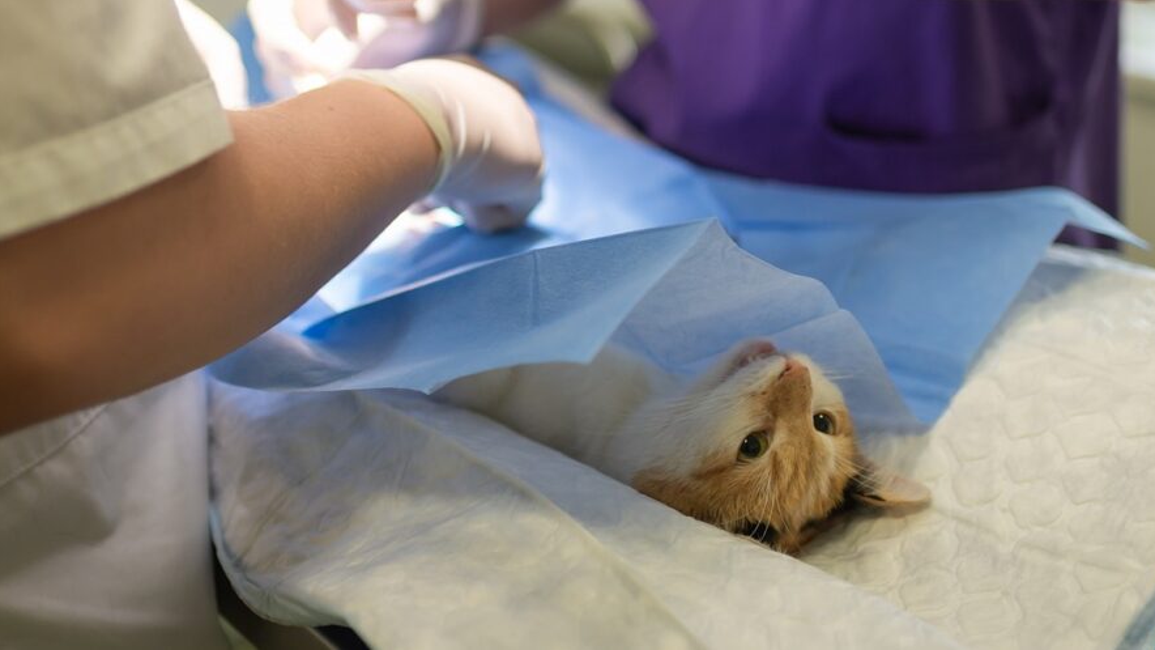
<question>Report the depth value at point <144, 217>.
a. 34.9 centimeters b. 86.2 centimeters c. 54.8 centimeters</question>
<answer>c</answer>
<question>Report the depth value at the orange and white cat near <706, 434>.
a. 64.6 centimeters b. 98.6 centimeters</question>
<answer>a</answer>
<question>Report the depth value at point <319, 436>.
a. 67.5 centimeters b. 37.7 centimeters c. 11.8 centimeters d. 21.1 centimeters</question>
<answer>a</answer>
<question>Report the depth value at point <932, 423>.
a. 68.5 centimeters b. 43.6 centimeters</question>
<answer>a</answer>
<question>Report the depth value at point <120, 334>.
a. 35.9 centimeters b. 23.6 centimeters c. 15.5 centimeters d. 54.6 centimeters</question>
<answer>d</answer>
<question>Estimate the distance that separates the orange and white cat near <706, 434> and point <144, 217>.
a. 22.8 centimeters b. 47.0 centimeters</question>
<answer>a</answer>
